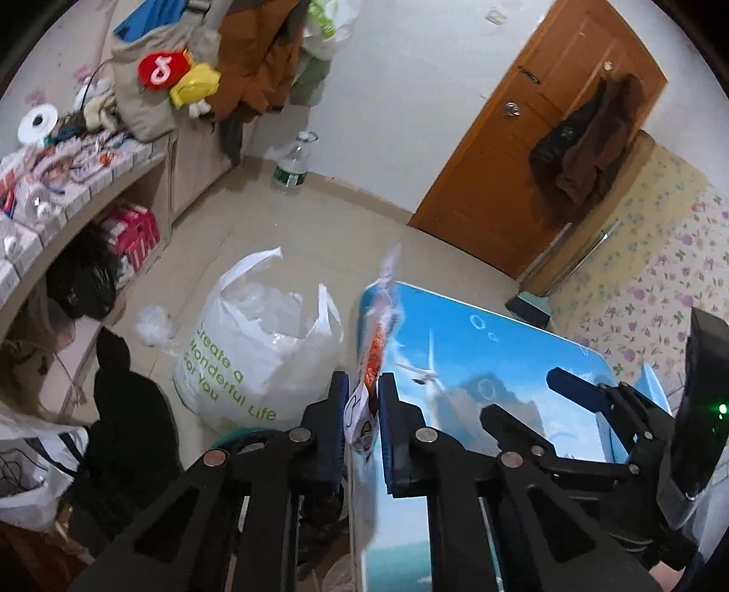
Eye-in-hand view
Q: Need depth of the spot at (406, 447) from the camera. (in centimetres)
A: It's roughly 7.6cm from the lens.
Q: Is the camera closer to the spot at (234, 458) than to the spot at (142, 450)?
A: yep
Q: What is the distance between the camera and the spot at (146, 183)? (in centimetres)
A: It's about 57.3cm away.
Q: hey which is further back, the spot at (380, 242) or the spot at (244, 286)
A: It's the spot at (380, 242).
